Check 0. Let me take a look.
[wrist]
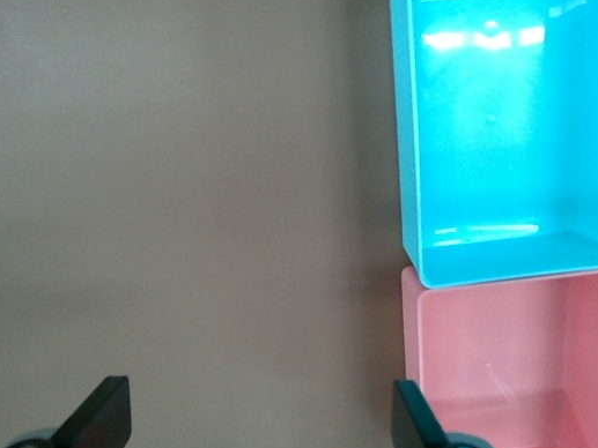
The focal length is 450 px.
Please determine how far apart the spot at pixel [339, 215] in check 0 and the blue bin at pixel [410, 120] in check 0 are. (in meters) 0.149 m.
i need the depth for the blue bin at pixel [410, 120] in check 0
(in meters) 0.436 m.
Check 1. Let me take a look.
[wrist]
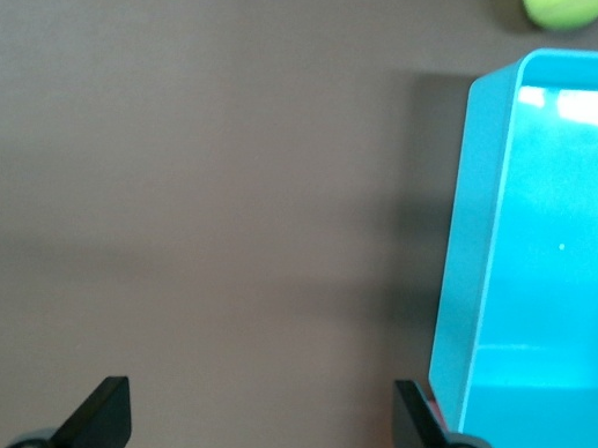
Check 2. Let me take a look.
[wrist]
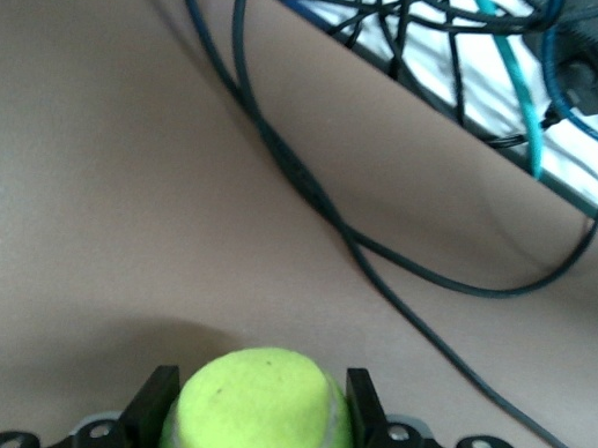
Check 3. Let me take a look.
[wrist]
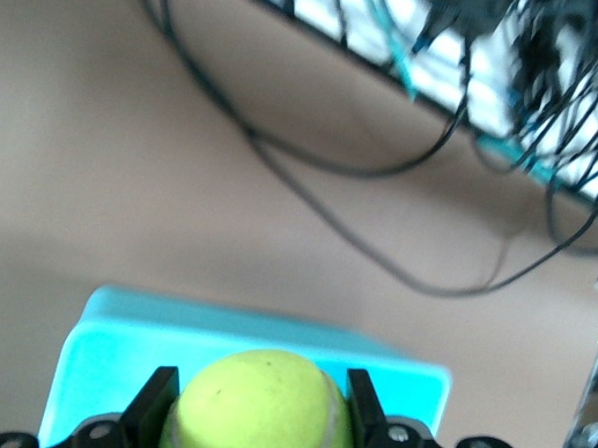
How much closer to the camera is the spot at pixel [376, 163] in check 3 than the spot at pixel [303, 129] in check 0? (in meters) 0.130 m.
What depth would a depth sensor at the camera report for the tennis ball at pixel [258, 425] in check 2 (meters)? 0.120 m.
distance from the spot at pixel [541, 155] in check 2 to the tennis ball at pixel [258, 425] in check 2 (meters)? 0.244 m.
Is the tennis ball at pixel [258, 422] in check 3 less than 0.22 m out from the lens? Yes.
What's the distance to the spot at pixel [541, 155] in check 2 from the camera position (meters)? 0.276 m.
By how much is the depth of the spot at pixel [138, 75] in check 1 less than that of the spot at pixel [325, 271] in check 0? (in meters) 0.186 m.
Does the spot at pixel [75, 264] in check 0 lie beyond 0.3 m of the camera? Yes.
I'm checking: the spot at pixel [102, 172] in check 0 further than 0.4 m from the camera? Yes.
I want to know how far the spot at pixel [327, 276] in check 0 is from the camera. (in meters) 0.556 m.
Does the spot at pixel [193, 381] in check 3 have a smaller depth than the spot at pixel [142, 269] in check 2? Yes.
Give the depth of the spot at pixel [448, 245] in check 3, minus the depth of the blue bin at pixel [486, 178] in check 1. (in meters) 0.086 m.
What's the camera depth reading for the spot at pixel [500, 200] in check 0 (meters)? 0.546 m.
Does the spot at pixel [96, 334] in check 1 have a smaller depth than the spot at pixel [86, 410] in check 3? No.
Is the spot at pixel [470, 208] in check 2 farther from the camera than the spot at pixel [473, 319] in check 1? No.
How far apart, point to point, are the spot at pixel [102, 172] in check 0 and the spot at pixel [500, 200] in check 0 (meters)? 0.475 m.
